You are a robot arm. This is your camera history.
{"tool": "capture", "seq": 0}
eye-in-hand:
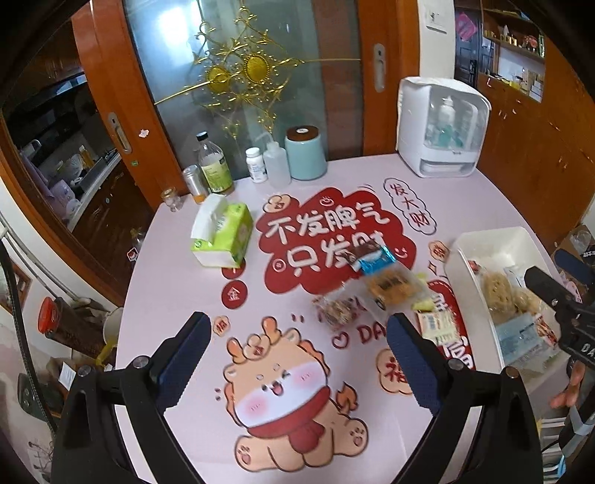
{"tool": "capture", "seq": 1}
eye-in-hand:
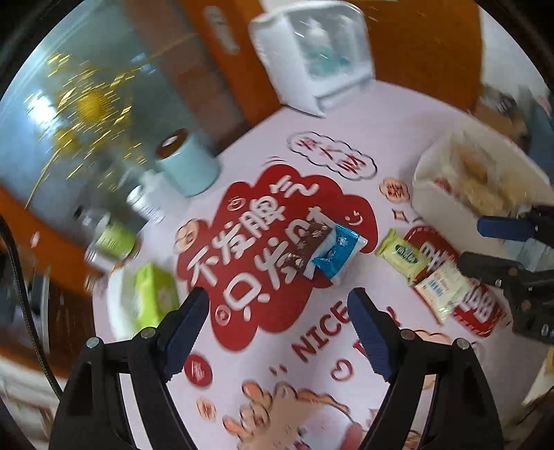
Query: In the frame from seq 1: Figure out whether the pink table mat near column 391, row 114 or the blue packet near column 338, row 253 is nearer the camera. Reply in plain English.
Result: Between the blue packet near column 338, row 253 and the pink table mat near column 391, row 114, the one more in the foreground is the blue packet.
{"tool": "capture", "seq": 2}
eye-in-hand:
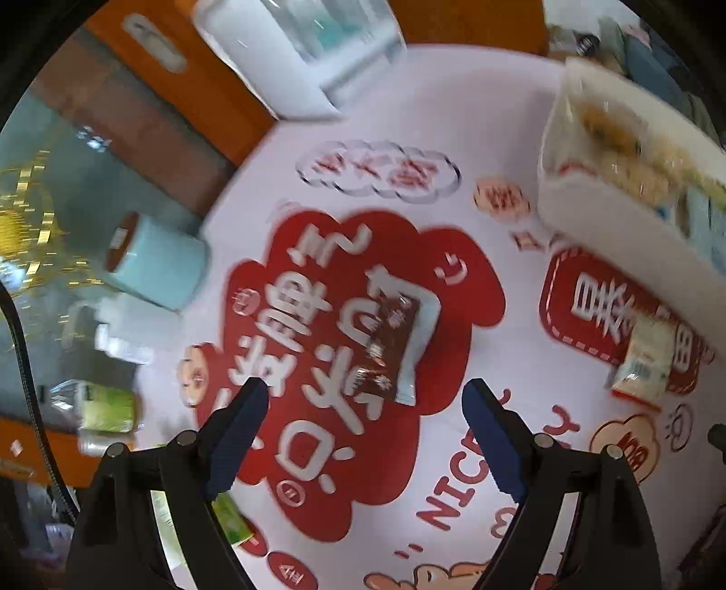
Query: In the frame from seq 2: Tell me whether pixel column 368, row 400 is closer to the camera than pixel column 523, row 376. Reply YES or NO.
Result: NO
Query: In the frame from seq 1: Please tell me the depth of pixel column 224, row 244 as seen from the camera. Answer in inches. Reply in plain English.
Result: Seen from the camera, pixel column 224, row 244 lies at a depth of 14.7 inches.
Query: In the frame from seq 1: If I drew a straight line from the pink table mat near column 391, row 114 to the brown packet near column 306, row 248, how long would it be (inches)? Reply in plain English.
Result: Measured point to point, the pink table mat near column 391, row 114 and the brown packet near column 306, row 248 are 16.3 inches apart.
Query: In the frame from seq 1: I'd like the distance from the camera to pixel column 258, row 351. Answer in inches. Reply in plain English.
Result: Pixel column 258, row 351 appears at a camera distance of 10.4 inches.
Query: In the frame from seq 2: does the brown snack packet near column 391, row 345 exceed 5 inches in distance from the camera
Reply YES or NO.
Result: YES
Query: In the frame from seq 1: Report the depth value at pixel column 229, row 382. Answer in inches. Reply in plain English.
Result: Pixel column 229, row 382 sits 9.9 inches from the camera.
